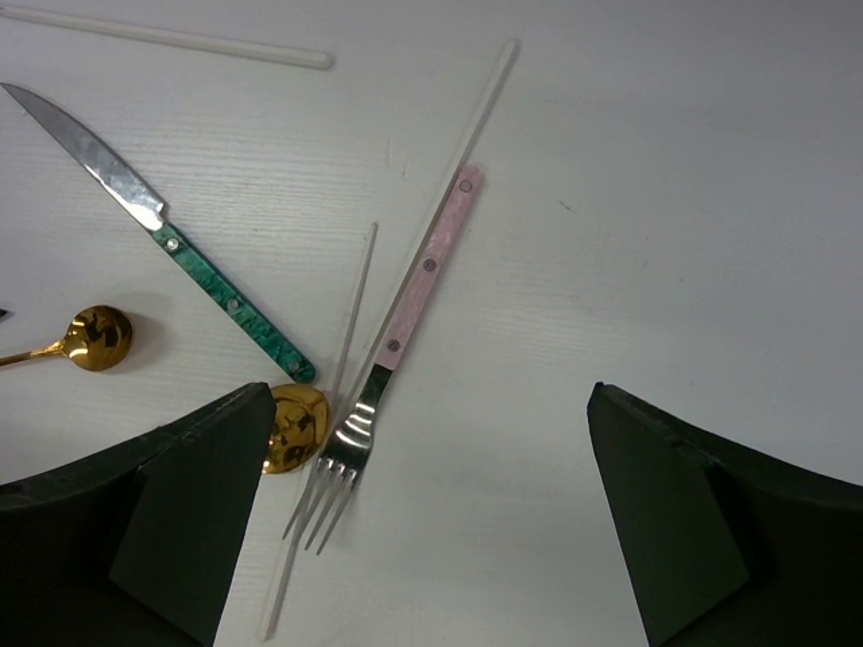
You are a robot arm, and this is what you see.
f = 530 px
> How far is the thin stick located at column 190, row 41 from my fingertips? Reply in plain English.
Estimated at 260 mm.
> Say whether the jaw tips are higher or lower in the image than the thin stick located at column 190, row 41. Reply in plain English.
In the image, the jaw tips appear lower than the thin stick located at column 190, row 41.
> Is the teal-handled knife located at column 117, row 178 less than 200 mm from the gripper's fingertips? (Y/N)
N
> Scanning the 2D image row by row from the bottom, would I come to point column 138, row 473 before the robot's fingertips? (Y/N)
Y.
